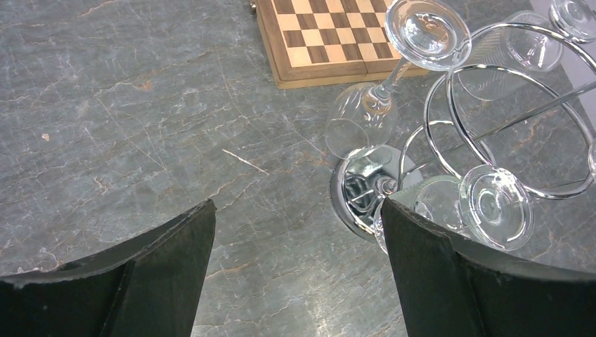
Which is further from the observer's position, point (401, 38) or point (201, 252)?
point (401, 38)

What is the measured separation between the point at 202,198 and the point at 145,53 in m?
0.219

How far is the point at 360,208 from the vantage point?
414 millimetres

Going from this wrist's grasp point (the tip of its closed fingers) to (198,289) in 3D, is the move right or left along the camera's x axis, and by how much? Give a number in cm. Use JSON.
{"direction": "left", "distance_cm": 4.1}

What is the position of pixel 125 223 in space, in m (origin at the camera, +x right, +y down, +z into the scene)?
(-0.204, 0.062, 0.347)

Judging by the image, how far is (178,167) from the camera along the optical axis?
1.253ft

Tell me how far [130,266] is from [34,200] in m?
0.358

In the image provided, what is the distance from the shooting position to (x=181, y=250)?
0.350ft

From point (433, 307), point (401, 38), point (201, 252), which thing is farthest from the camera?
point (401, 38)

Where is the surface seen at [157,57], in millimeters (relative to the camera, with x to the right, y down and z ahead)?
(-201, -155, 418)

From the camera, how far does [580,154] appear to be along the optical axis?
59.7cm

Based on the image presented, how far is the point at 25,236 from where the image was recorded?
31.8 cm

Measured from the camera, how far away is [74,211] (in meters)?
0.337

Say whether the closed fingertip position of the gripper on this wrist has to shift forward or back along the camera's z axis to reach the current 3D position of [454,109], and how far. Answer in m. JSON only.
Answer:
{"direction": "forward", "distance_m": 0.071}

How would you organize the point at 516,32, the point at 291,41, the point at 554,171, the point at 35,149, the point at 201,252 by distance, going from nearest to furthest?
the point at 201,252
the point at 516,32
the point at 35,149
the point at 291,41
the point at 554,171

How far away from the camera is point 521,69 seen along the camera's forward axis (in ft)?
0.966

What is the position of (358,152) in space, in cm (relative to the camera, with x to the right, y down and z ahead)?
(6.7, -2.2, 37.1)

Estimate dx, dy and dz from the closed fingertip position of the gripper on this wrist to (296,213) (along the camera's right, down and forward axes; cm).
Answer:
(-0.7, 4.0, 25.5)

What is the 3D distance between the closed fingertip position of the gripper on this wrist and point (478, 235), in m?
0.119

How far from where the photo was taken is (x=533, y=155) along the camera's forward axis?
1.838ft

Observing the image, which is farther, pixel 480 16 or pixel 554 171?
pixel 480 16

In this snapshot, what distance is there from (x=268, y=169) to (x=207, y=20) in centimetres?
24.9

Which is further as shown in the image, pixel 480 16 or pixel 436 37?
pixel 480 16

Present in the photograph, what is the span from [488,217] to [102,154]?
1.310 feet

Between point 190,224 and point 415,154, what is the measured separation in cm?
43.6

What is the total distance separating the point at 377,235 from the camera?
413 millimetres

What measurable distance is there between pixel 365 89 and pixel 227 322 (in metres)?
0.299
